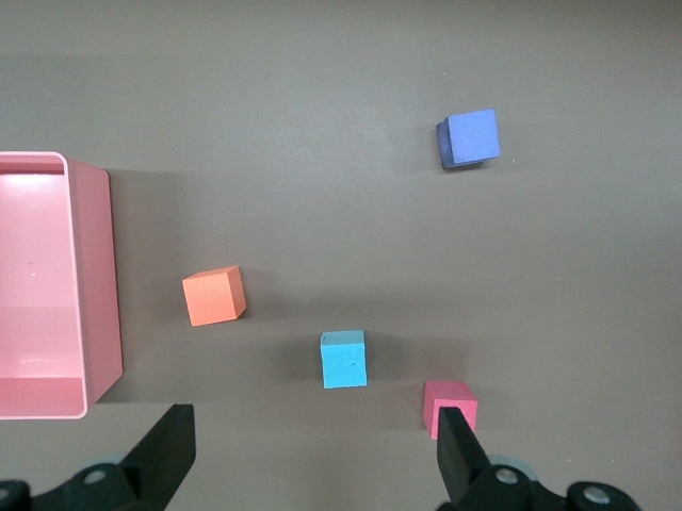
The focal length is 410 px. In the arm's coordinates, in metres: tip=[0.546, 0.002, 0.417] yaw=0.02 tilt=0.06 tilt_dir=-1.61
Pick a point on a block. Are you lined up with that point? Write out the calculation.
Block: pixel (214, 293)
Where the gripper would land: (338, 258)
Error right in the picture ~ -0.158 m
Error up in the picture ~ -0.032 m
Picture right, in the arm's axes = (cos(yaw), sin(yaw)) = (cos(0.02), sin(0.02)) = (1.000, 0.020)
Picture up, in the arm's axes = (-sin(yaw), cos(yaw)) = (-0.020, 1.000)
Move = error right * picture right + error up * picture up = -0.158 * (1.000, 0.020) + (-0.032) * (-0.020, 1.000) = (-0.157, -0.035) m
New position = tip + move = (0.546, 0.002) + (-0.157, -0.035) = (0.389, -0.033) m
Distance to move = sqrt((-0.157)**2 + (-0.035)**2) = 0.161 m
Lined up (within 0.02 m)? 0.161 >= 0.02, so no
